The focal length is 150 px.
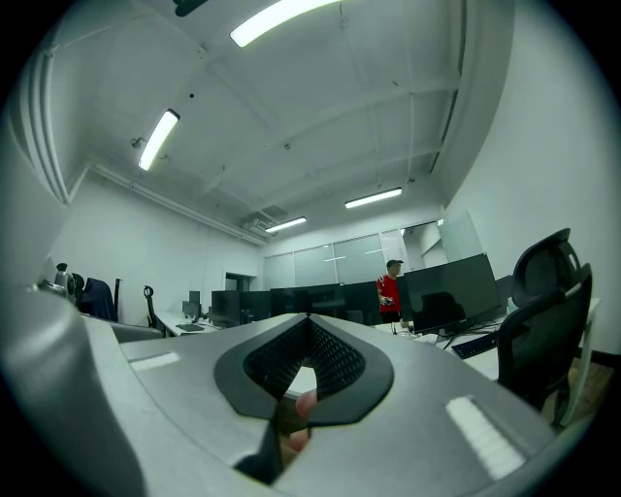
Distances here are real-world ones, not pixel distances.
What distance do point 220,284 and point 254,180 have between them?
2648mm

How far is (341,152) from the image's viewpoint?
8.369 ft

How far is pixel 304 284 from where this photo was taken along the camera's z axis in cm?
369.5

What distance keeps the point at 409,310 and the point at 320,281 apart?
2.67 m

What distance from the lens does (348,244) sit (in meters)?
3.49

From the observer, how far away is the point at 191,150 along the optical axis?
189.6cm

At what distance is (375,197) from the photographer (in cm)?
268.6

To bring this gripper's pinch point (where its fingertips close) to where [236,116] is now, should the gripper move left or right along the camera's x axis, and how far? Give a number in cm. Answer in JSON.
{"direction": "left", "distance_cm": 109.1}

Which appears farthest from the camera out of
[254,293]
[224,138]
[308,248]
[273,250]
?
[273,250]

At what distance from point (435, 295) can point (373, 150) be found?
2.86 metres

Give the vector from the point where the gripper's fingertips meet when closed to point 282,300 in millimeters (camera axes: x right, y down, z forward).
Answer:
(-208, 369, 948)

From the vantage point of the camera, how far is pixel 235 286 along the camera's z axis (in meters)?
4.00

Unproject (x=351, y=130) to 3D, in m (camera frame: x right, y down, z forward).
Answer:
(0.677, -1.917, 2.072)

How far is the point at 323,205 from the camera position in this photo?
13.303 feet

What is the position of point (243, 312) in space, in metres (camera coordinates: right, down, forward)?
(-0.735, 0.729, 1.417)

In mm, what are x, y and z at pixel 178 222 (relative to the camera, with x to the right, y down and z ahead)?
(-2964, -479, 2592)

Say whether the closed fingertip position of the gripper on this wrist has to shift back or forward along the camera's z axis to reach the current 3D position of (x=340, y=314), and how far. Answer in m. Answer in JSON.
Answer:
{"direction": "forward", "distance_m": 0.753}

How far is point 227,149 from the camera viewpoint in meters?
2.11

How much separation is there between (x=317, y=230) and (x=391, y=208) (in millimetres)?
1958

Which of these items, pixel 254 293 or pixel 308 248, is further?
pixel 308 248

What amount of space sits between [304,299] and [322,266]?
2.67m

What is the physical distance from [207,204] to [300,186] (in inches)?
93.30

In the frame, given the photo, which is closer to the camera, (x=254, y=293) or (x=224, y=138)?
(x=254, y=293)

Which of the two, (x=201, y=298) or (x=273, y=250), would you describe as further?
(x=273, y=250)

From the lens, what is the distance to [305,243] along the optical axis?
4.02 meters

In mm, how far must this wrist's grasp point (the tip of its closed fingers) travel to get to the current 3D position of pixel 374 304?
1199

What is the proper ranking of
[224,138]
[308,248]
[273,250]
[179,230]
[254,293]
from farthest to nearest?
[273,250], [308,248], [179,230], [224,138], [254,293]
